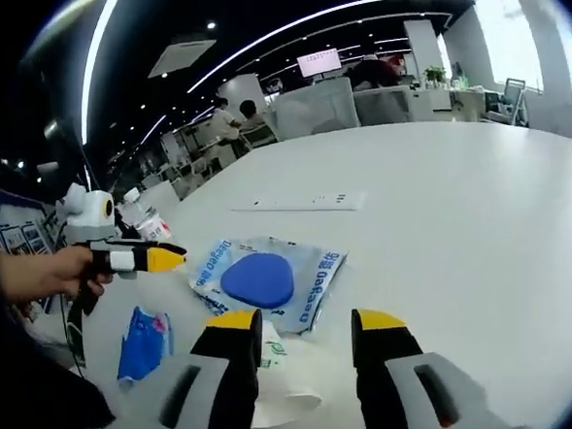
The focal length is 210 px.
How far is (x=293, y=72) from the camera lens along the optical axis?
3.123m

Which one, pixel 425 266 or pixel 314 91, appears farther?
pixel 314 91

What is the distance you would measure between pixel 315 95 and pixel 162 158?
208.61 inches

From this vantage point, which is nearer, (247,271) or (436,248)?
(436,248)

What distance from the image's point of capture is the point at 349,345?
15.6 centimetres

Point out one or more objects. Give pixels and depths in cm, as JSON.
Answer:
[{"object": "paper cup", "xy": [277, 380], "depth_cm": 14.7}]

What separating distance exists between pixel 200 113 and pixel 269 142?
347.3 cm

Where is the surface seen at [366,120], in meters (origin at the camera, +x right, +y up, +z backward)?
(0.522, 0.626, -1.188)

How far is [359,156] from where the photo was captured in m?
0.516

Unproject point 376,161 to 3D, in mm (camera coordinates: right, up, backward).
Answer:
(218, 131, -456)

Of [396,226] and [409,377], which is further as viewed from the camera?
[396,226]

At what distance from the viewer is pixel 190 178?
14.282ft

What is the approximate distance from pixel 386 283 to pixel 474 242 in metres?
0.134

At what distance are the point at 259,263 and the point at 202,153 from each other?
5.076 metres

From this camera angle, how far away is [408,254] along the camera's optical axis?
21.2 cm

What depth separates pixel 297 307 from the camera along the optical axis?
0.668 ft

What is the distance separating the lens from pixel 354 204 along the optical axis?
34.1 cm

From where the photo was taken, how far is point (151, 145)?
4.594 m
